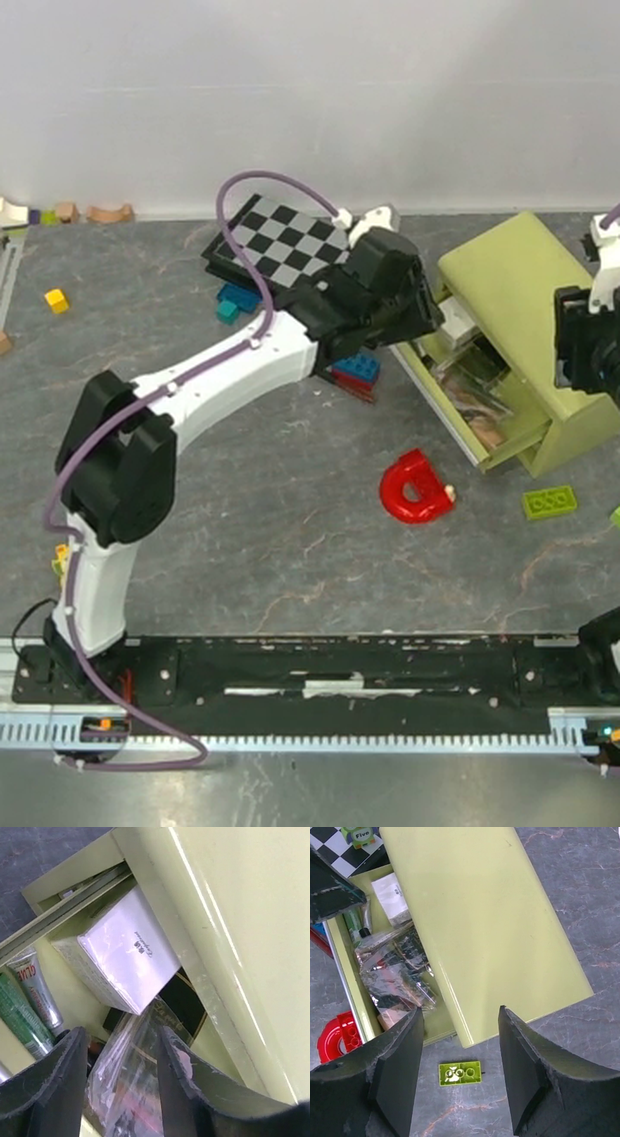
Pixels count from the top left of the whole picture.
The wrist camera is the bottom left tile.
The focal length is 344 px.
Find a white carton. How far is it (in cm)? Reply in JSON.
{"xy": [129, 951], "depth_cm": 19.1}
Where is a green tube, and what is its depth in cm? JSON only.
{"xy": [14, 1009], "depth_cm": 19.2}
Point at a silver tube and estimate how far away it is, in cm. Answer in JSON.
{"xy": [39, 991], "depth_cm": 20.7}
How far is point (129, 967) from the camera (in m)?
0.192
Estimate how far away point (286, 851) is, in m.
0.165
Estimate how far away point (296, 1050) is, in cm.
19.3
